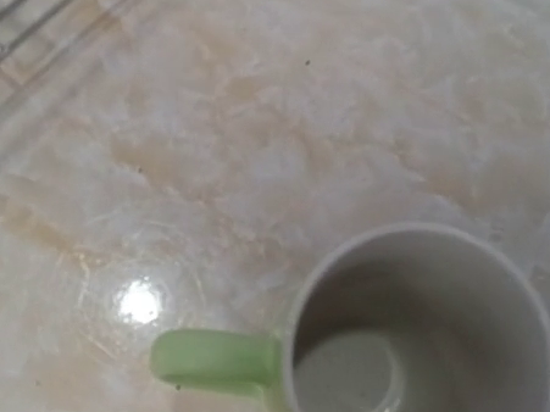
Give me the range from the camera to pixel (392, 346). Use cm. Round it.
27 cm
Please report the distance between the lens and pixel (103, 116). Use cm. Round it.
28 cm
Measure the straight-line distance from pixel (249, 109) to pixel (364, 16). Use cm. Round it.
8 cm
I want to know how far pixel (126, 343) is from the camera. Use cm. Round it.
25 cm
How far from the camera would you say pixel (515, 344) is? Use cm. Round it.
18 cm
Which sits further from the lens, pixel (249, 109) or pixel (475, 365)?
pixel (249, 109)
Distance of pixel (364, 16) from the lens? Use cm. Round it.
32 cm
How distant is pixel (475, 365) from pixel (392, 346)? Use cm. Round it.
6 cm
